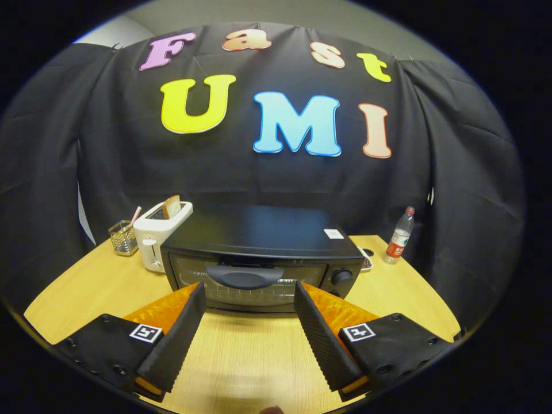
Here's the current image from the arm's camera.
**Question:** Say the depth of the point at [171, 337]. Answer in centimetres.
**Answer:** 5.5 cm

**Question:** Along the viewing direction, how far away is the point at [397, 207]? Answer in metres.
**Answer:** 0.782 m

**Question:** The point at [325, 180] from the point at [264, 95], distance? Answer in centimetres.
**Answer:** 46.4 cm

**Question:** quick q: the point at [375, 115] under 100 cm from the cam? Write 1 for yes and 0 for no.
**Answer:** 1

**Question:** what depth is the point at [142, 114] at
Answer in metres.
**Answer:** 0.531 m

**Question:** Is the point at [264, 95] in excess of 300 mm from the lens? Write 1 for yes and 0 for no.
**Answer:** 1

